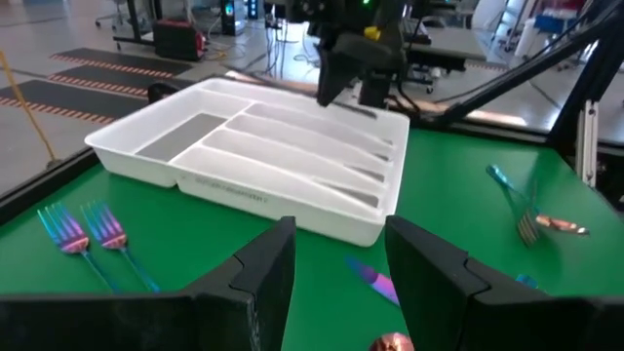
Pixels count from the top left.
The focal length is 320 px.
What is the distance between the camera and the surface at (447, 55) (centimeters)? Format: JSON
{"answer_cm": 109}
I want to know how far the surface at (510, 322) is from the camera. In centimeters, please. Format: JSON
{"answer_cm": 5}
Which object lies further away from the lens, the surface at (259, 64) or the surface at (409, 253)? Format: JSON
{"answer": "surface at (259, 64)"}
